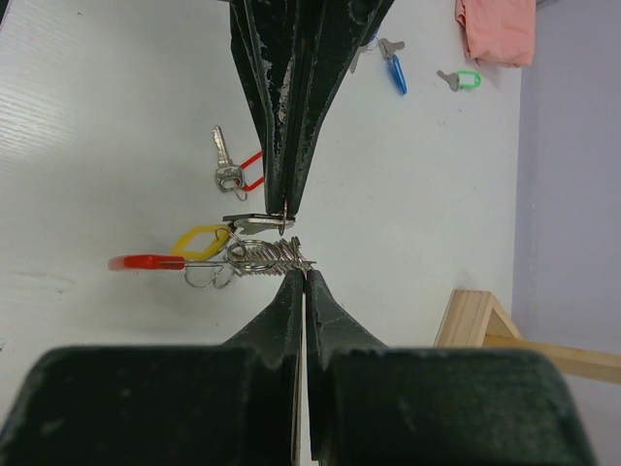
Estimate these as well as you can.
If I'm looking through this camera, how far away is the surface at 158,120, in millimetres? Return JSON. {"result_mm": 271}
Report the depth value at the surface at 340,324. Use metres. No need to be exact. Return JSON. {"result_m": 0.09}
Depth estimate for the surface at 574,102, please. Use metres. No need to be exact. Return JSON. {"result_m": 0.65}
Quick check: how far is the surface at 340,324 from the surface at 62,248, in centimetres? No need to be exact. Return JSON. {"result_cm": 21}
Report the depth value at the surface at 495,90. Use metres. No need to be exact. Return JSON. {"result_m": 0.63}
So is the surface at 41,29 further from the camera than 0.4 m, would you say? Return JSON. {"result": false}
